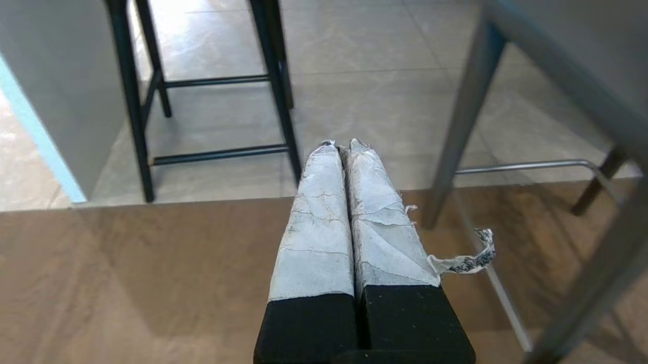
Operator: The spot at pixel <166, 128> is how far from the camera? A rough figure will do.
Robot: around 123 centimeters
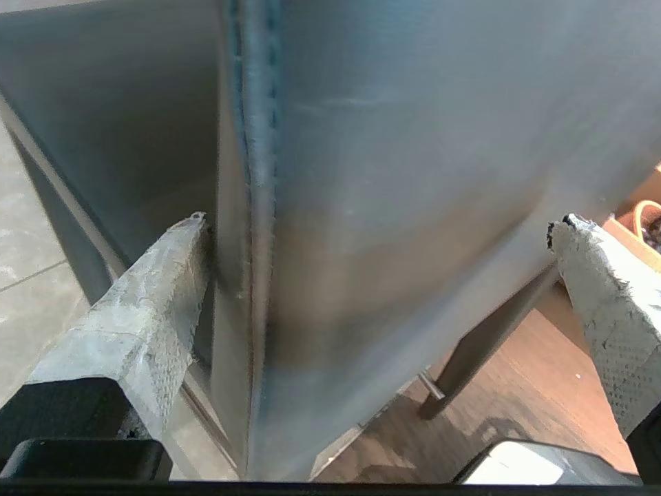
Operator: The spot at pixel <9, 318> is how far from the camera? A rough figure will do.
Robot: around 79 centimeters
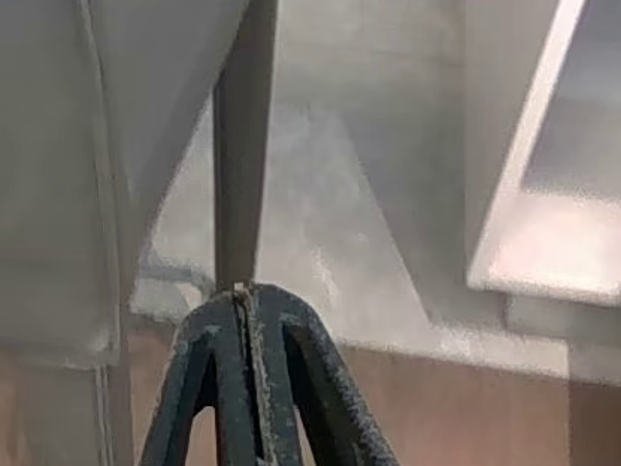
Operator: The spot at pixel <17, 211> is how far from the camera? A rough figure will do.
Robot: around 29 centimeters
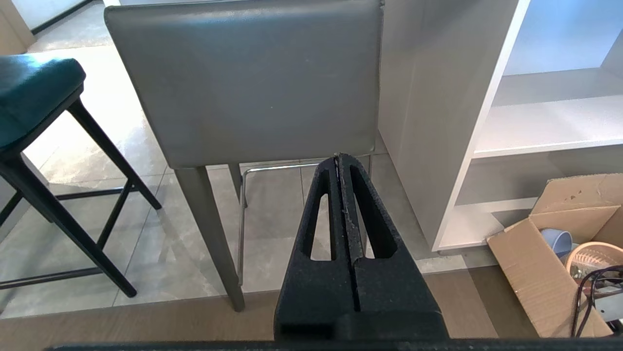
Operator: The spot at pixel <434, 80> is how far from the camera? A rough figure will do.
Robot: around 76 centimeters
